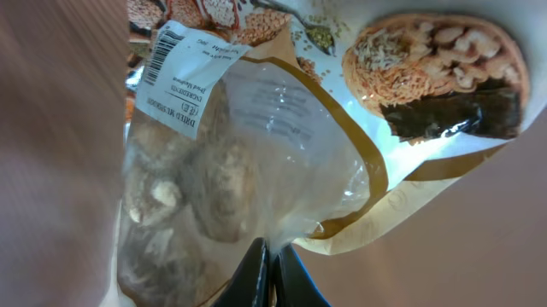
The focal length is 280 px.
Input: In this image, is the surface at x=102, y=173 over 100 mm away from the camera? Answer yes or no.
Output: Yes
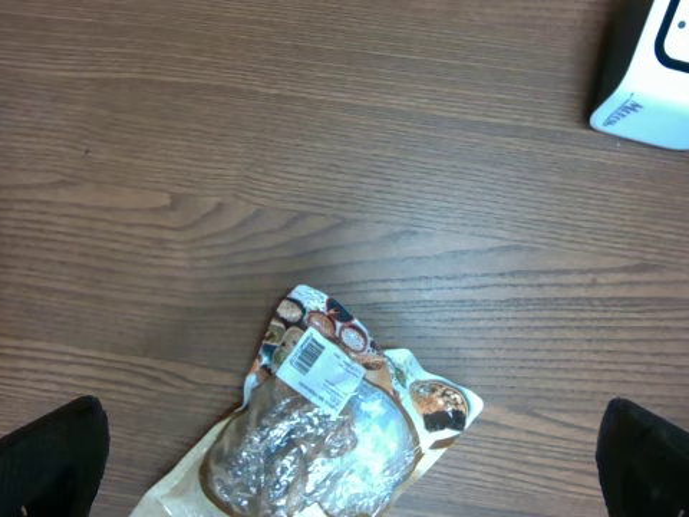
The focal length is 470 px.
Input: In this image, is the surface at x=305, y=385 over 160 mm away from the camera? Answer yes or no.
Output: Yes
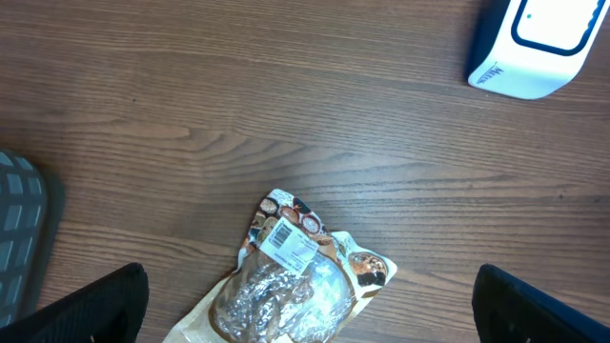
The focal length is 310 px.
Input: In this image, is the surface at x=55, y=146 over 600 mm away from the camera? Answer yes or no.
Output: No
